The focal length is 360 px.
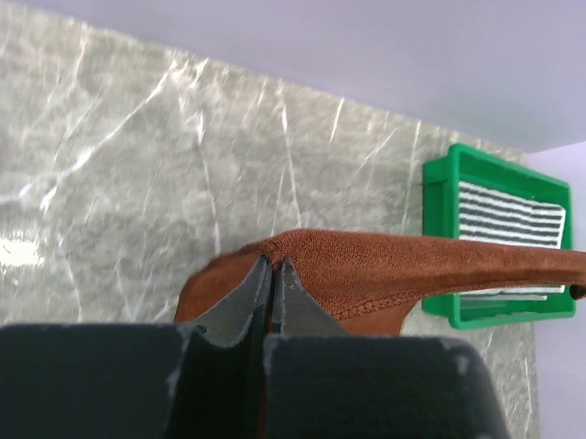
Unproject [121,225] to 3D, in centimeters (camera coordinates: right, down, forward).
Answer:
(-14.6, 0.3, 30.6)

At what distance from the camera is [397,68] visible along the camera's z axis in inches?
15.35

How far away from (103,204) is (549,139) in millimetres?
720

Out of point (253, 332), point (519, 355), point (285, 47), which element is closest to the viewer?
point (253, 332)

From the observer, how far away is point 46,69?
0.931ft

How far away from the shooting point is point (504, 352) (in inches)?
24.29

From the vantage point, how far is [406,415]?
1.15 inches

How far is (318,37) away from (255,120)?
4.06 inches

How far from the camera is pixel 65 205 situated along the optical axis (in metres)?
0.284

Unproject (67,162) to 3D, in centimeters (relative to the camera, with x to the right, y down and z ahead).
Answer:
(-18.2, -4.8, 28.7)

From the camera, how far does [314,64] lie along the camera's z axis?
0.381 metres

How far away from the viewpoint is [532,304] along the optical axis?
63.3 cm

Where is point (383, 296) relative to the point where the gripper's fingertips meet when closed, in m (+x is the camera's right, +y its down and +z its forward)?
(0.054, 0.022, 0.040)

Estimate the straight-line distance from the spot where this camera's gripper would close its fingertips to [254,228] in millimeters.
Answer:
227

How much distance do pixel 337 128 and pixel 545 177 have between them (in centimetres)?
41.4

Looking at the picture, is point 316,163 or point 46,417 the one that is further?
point 316,163

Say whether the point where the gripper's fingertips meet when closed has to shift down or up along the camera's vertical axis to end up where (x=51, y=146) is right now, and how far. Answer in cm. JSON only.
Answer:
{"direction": "up", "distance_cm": 7.7}

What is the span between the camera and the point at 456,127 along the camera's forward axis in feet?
1.862

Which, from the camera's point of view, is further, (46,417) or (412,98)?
(412,98)

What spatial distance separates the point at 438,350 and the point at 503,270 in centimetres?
22.9

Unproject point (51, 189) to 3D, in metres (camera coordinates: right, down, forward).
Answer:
(-0.190, -0.025, 0.280)

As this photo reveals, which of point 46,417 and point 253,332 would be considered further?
point 253,332

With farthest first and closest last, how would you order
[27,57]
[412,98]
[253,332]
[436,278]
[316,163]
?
[412,98] → [316,163] → [27,57] → [436,278] → [253,332]

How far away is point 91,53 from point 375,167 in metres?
0.340

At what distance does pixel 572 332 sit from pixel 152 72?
2.611ft

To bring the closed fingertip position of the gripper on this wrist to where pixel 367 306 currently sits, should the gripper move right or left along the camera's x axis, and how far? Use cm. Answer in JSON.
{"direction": "right", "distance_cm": 4.6}

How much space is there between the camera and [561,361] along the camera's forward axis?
0.659 metres
